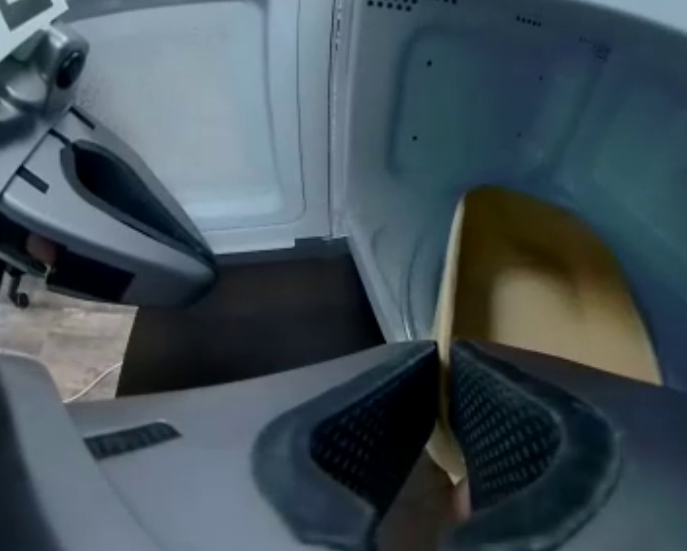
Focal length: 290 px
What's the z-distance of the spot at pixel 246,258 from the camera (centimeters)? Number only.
28.3
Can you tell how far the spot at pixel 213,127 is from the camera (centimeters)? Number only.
19.1
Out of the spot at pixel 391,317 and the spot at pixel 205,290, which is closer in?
spot at pixel 205,290
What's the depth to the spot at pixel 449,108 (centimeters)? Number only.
20.9
